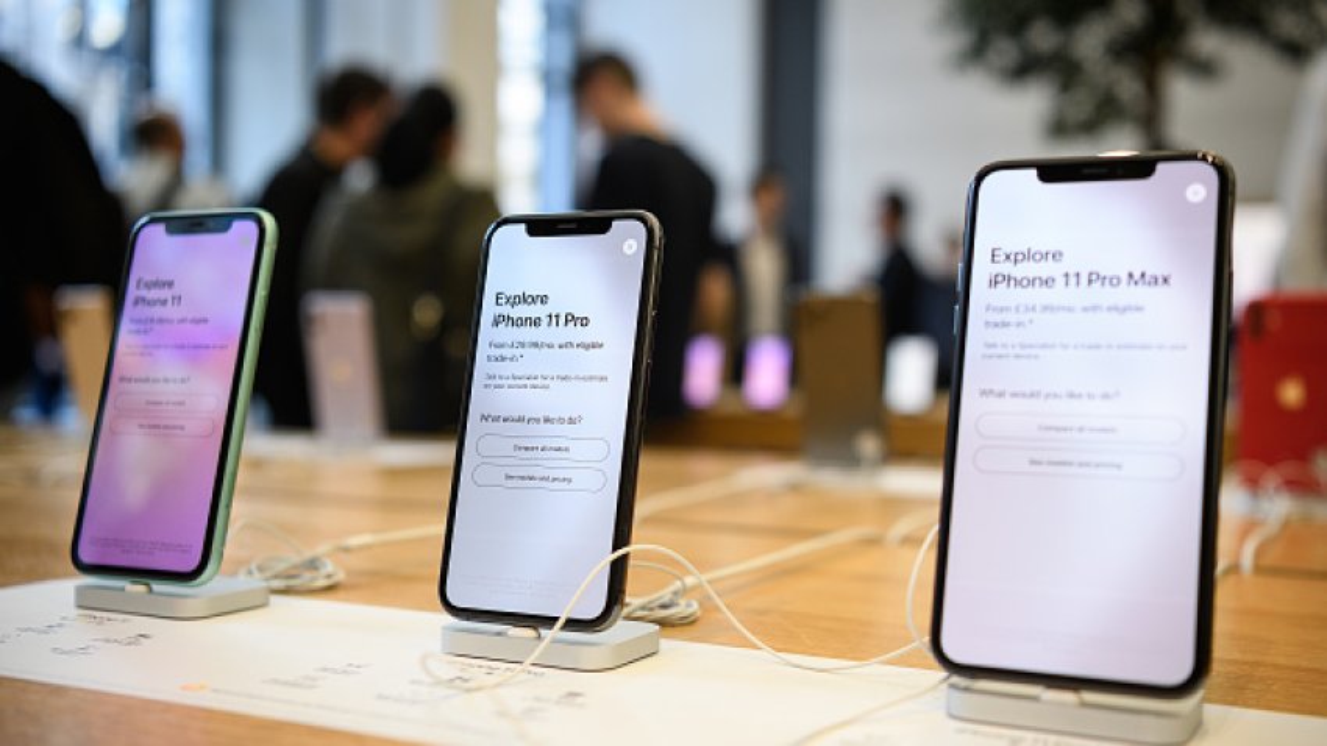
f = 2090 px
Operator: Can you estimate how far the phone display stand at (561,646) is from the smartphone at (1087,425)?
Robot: 18.4cm
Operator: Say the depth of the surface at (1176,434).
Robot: 62.1cm
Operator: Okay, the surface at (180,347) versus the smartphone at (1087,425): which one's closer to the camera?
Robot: the smartphone at (1087,425)
